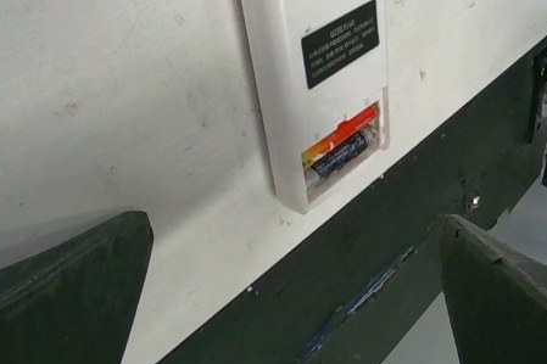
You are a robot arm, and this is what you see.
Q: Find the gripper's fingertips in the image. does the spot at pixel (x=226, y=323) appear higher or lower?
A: Lower
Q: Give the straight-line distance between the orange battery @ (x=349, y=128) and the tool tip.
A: 0.056 meters
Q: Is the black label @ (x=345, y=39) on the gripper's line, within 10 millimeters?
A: Nope
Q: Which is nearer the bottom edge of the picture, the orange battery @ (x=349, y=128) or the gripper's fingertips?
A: The gripper's fingertips
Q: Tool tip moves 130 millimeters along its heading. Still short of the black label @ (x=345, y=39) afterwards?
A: Nope
